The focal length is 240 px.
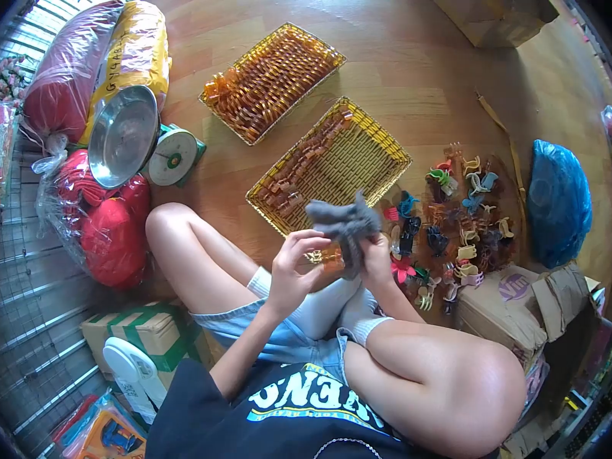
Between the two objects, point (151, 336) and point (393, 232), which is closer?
point (151, 336)

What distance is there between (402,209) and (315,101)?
32.5 centimetres

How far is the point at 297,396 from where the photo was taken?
23.4cm

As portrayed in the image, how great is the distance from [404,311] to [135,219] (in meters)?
0.62

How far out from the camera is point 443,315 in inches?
20.45

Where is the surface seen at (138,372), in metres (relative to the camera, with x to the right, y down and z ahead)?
(-0.367, 0.315, 0.345)

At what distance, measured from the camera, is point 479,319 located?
14.81 inches

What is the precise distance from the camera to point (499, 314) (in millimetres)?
337

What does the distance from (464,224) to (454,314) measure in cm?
23.7

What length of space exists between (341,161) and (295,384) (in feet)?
1.48

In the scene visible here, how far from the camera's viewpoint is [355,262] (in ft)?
1.29

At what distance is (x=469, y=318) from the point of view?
419mm

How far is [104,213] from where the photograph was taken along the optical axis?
0.38 meters

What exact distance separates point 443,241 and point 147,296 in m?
0.78

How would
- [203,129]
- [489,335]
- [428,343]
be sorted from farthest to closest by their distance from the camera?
[203,129]
[489,335]
[428,343]

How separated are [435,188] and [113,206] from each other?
76.3 cm

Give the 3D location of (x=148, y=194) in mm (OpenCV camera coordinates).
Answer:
(-415, -96, 516)

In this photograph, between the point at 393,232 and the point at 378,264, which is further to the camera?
the point at 393,232

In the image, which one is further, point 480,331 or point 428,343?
point 480,331

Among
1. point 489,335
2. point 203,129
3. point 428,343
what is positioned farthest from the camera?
point 203,129

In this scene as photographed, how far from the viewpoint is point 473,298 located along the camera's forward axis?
440mm

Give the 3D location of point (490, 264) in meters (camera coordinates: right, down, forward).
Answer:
(0.517, 0.095, 0.504)

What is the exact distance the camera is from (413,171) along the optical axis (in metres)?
0.51
